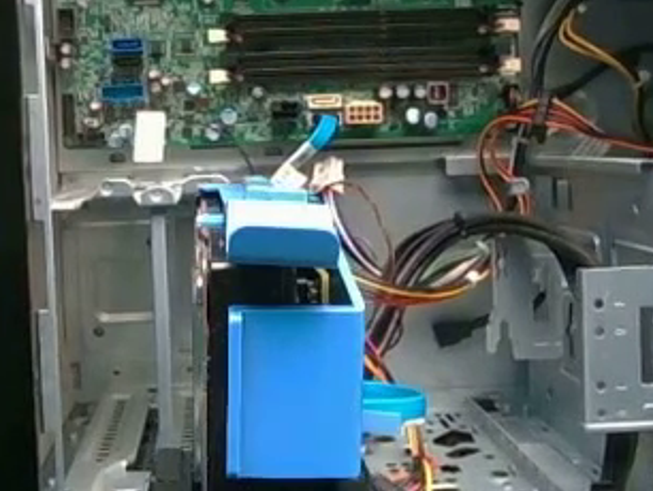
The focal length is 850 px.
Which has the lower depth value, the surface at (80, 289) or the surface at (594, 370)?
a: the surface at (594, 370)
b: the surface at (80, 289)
a
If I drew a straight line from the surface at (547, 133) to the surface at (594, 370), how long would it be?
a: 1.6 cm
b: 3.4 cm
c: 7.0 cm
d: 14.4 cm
d
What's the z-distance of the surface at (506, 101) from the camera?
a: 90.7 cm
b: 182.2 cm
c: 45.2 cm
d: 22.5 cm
c
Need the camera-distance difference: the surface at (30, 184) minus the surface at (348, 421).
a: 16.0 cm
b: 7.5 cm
a
